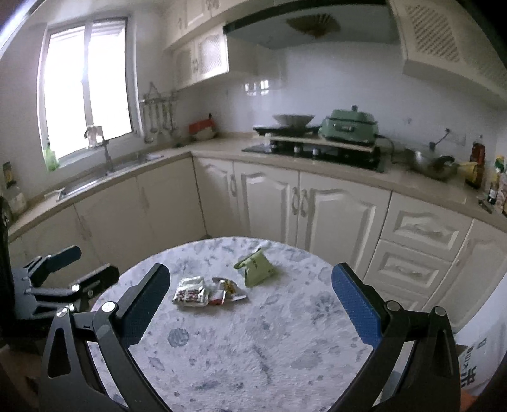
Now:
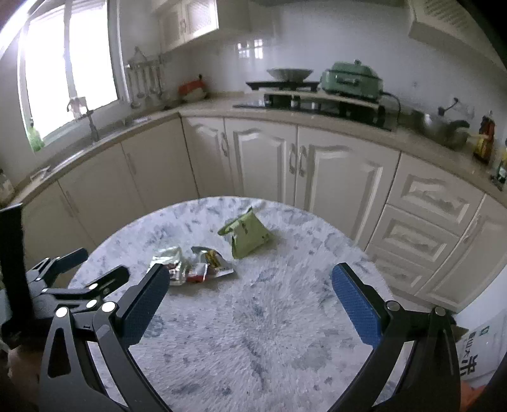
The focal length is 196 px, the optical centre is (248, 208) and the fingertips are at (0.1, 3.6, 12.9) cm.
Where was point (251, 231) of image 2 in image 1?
[260, 266]
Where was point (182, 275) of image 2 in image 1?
[205, 299]
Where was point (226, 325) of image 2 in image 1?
[240, 336]
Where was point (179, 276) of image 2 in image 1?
[203, 299]
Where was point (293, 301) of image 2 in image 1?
[292, 318]
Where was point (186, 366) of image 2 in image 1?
[207, 368]
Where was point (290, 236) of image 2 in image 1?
[291, 270]
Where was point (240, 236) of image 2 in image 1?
[251, 270]
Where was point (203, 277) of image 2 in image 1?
[222, 300]
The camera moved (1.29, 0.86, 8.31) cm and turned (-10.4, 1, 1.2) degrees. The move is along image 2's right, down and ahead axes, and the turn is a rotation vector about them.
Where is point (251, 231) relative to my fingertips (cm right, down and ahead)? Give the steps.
In image 1: (260, 266)
Lens distortion: small
Corrected for the turn = (260, 266) rotated by (10.4, -1, -1.2) degrees = (257, 229)
Shift in x = 257 - 251 = 6 px, too small to triangulate
Depth by eye ≈ 29.6 cm
Right of the camera = (x - centre x) * depth / focal length = (251 - 248) * 29.6 / 196 = 0.5 cm
Down from the camera = (y - centre y) * depth / focal length = (231 - 208) * 29.6 / 196 = 3.5 cm
Offset = (right, down, depth) - fingertips = (0.5, 3.5, 29.6) - (0.1, 3.6, 12.9) = (0.4, -0.1, 16.7) cm
Is that point where the fingertips would close? no
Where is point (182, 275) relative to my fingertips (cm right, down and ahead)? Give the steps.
In image 1: (205, 299)
Lens distortion: small
Corrected for the turn = (205, 299) rotated by (10.4, -1, -1.2) degrees = (206, 260)
Shift in x = 206 - 182 = 24 px
Pixels from centre = 206 - 248 = -42 px
Depth = (focal length * move right - pixels from centre * move ahead) / shift = (196 * 1.29 - (-42) * 8.31) / 24 = (252.84 - (-349.02)) / 24 = 601.86 / 24 = 25.1 cm
Right of the camera ≈ -9.1 cm
Down from the camera ≈ 9.4 cm
Offset = (right, down, depth) - fingertips = (-9.1, 9.4, 25.1) - (0.1, 3.6, 12.9) = (-9.2, 5.8, 12.2) cm
Is that point where the fingertips would close? no
